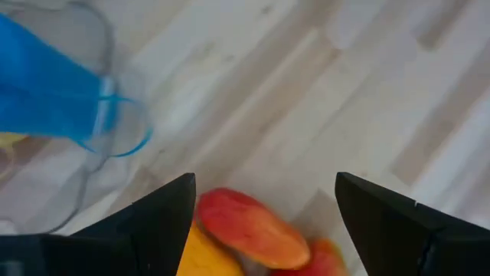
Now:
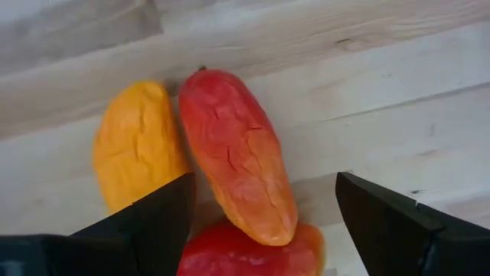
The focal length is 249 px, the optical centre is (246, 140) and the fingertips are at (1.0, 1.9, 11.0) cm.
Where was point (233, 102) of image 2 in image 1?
[228, 202]
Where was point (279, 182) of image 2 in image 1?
[279, 227]
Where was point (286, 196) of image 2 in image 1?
[289, 232]
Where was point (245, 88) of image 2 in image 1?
[230, 191]
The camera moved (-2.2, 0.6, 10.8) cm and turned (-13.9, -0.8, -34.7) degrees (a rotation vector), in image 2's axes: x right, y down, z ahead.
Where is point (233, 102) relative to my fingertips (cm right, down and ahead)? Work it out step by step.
In image 1: (228, 202)
Lens distortion: small
Corrected for the turn = (228, 202) rotated by (13.9, 0.8, 34.7) degrees = (218, 124)
Disparity in y = 124 − 102 = 22 px
Pixels from centre = 124 − 140 = -16 px
Depth = (focal length × move down − pixels from centre × move ahead) / disparity = (249 × 0.6 − (-16) × 10.8) / 22 = (149.4 − (-172.8)) / 22 = 322.2 / 22 = 14.6 cm
Right of the camera = (x − centre x) × depth / focal length = (233 − 246) × 14.6 / 249 = -0.8 cm
Down from the camera = (y − centre y) × depth / focal length = (102 − 140) × 14.6 / 249 = -2.2 cm
From the fingertips = (right, down, depth) − fingertips = (-0.8, -2.2, 14.6) − (1.0, 1.9, 11.0) = (-1.8, -4.1, 3.6) cm
Between the fingers? no
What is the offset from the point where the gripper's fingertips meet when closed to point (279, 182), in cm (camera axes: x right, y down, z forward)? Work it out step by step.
In image 1: (279, 227)
Lens distortion: small
Corrected for the turn = (279, 227) rotated by (13.9, 0.8, 34.7) degrees = (245, 171)
Disparity in x = 245 − 279 = -34 px
Pixels from centre = 245 − 246 = -1 px
Depth = (focal length × move right − pixels from centre × move ahead) / disparity = (249 × (-2.2) − (-1) × 10.8) / (-34) = (-547.8 − (-10.8)) / (-34) = -537 / (-34) = 15.8 cm
Right of the camera = (x − centre x) × depth / focal length = (279 − 246) × 15.8 / 249 = 2.1 cm
Down from the camera = (y − centre y) × depth / focal length = (182 − 140) × 15.8 / 249 = 2.7 cm
From the fingertips = (right, down, depth) − fingertips = (2.1, 2.7, 15.8) − (1.0, 1.9, 11.0) = (1.1, 0.8, 4.8) cm
Between the fingers? no
